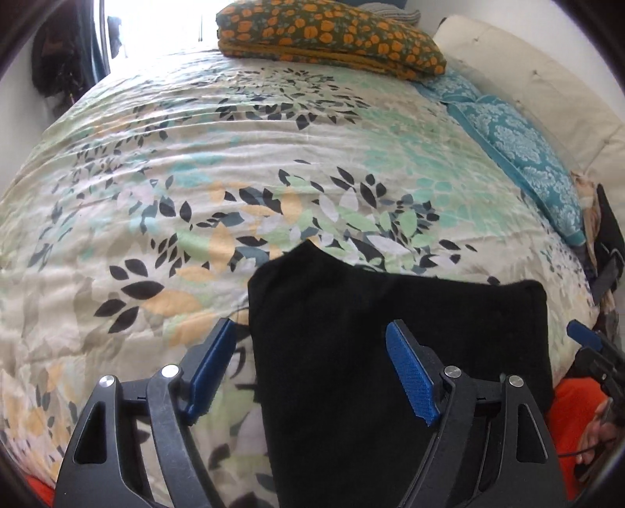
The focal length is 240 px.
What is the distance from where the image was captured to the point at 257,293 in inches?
7.19

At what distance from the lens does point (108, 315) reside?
0.164 meters

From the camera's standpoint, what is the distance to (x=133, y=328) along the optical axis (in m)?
0.166

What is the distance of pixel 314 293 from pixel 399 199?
0.222m

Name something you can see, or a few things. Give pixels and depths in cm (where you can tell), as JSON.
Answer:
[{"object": "leaf-print bedspread", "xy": [234, 156], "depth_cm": 31.4}, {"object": "black pants", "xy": [338, 351], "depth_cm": 16.8}, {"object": "orange-flowered pillow", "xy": [332, 35]}, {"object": "teal patterned pillow", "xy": [519, 144]}]

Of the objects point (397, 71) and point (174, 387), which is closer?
point (174, 387)

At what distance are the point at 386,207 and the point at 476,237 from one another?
16.3 centimetres

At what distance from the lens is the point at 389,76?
0.770m

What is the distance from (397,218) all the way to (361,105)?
0.407 m

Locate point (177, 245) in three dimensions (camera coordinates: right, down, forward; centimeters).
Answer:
(-13.5, -1.3, 22.1)

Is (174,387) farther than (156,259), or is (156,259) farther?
(156,259)

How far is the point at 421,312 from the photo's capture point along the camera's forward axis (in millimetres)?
169

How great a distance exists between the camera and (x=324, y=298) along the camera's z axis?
0.185m

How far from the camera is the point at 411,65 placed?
69.7 cm

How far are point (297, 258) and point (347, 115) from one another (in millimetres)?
437

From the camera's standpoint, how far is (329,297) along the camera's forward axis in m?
0.186

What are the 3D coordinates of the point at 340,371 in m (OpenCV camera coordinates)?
(0.022, 0.082, 0.162)

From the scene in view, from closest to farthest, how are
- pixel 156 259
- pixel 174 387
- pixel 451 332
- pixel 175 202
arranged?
pixel 174 387 < pixel 451 332 < pixel 156 259 < pixel 175 202
